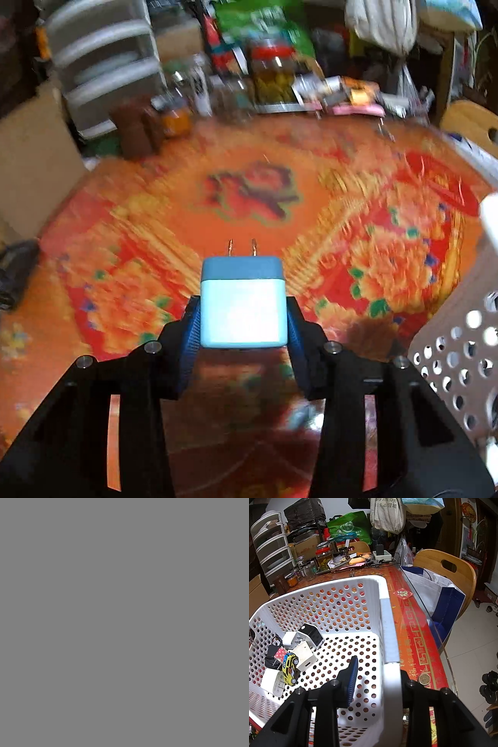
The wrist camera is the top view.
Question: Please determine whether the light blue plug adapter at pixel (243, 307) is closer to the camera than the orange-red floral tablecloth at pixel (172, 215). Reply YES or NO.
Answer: YES

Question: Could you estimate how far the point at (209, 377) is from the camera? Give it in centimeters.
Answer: 15.0

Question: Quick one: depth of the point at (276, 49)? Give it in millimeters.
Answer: 360

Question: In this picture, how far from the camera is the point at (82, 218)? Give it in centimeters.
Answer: 29.4

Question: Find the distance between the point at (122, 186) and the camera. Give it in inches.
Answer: 13.0

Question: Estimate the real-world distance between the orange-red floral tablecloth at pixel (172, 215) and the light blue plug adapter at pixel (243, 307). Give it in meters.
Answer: 0.200

